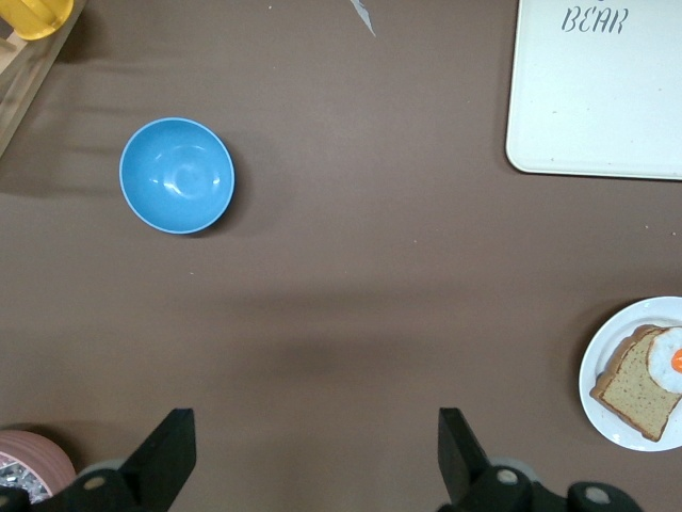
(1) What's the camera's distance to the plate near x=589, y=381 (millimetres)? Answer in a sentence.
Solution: Looking through the camera, the plate near x=589, y=381 is about 566 millimeters away.
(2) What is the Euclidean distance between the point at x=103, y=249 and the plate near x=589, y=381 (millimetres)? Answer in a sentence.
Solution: Taking depth into account, the point at x=103, y=249 and the plate near x=589, y=381 are 686 millimeters apart.
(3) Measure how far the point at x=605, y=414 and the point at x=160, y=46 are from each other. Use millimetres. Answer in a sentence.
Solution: The estimated distance from the point at x=160, y=46 to the point at x=605, y=414 is 767 millimeters.
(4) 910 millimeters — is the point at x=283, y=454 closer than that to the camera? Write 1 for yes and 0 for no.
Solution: 1
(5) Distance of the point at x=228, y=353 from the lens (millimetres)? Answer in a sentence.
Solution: In camera coordinates, the point at x=228, y=353 has a depth of 571 millimeters.
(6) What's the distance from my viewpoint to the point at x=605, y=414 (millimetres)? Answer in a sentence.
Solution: Measured from the camera, the point at x=605, y=414 is 568 millimeters away.
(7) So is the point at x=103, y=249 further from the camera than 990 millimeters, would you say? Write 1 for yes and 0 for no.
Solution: 0
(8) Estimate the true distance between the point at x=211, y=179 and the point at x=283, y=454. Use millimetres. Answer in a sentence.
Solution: The actual distance between the point at x=211, y=179 and the point at x=283, y=454 is close to 399 millimeters.
